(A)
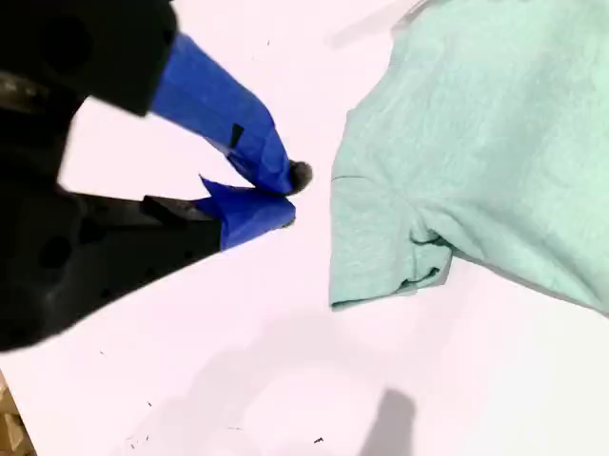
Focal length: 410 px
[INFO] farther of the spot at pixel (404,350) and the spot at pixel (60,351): the spot at pixel (60,351)
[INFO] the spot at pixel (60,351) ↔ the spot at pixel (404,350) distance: 31.1 centimeters
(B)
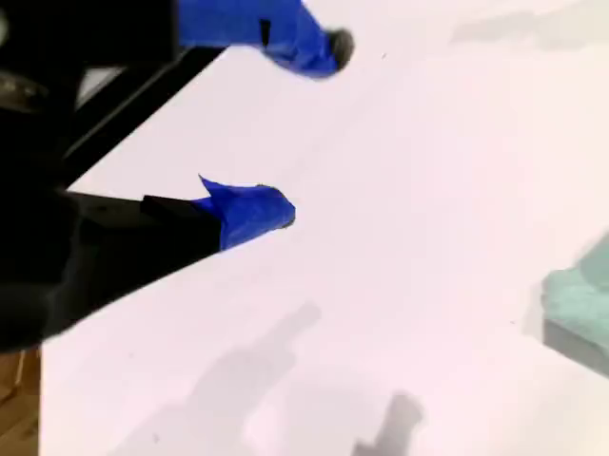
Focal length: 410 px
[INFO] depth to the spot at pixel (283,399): 19.3 centimeters
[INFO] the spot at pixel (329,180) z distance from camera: 28.5 centimeters
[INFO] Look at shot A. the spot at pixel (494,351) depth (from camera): 15.3 centimeters
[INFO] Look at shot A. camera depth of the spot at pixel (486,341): 15.6 centimeters
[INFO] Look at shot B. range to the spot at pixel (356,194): 25.9 centimeters
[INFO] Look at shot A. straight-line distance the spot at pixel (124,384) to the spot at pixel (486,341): 23.9 centimeters
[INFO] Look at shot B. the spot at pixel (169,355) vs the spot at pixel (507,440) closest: the spot at pixel (507,440)
